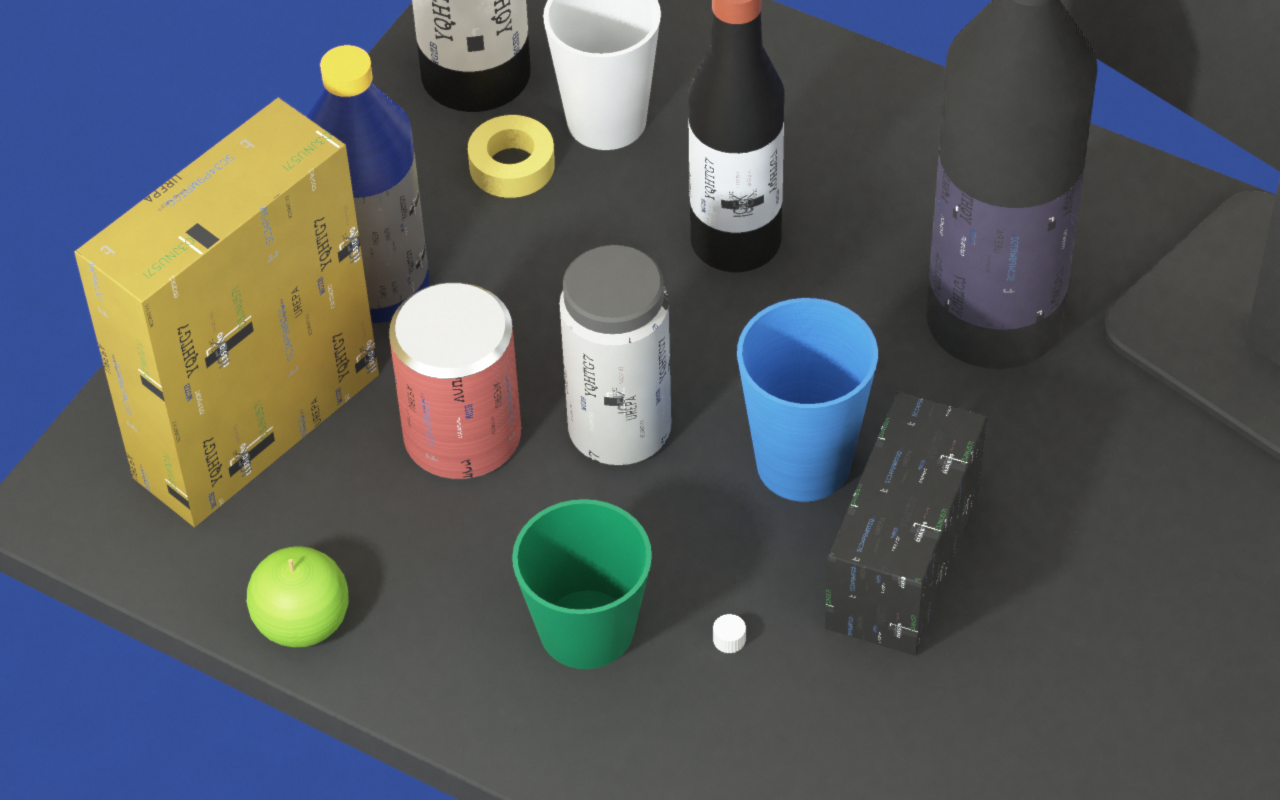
The vector from the box seen at [232, 309] to the point at [955, 514] has a length of 0.44m.
The camera depth at the bottle seen at [736, 144] is 1.92m.
The distance of the point at [501, 400] from the bottle seen at [736, 144] is about 0.22m.
In the real scene, the cup seen at [583, 576] and the cap seen at [729, 633] are separated by 0.10m, point to point.
The camera sees the box seen at [232, 309] at a depth of 1.80m.
